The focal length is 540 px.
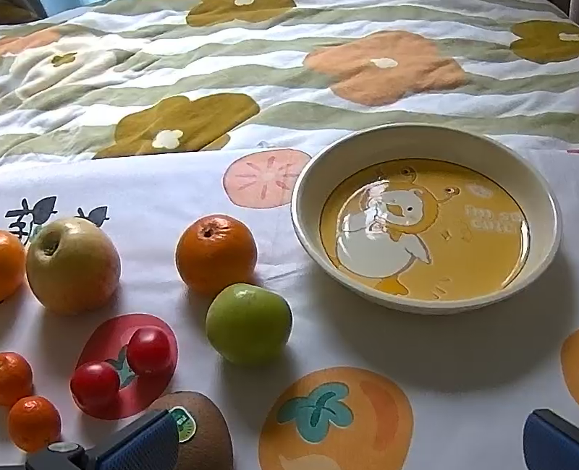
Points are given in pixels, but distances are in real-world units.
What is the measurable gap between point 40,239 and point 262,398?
200 millimetres

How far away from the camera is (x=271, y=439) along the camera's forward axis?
310 mm

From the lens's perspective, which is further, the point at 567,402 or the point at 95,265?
the point at 95,265

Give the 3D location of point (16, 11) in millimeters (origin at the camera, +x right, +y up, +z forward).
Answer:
(-937, 770, 1554)

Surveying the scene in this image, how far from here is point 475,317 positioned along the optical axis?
0.36 metres

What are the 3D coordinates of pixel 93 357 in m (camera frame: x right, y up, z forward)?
(-0.143, -0.085, 0.366)

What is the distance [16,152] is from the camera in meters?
0.95

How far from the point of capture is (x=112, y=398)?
1.083ft

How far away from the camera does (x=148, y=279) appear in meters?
0.41

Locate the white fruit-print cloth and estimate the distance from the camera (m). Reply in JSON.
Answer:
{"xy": [485, 392], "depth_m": 0.315}

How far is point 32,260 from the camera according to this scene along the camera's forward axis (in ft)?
1.21

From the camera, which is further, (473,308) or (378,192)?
(378,192)

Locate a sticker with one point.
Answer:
[185,426]

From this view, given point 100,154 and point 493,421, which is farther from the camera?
point 100,154

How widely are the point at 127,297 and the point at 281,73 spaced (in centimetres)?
67.4

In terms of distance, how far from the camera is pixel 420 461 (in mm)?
289

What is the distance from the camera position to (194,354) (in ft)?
1.18

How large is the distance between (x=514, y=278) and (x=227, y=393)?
0.706ft

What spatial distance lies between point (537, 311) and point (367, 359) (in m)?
0.13
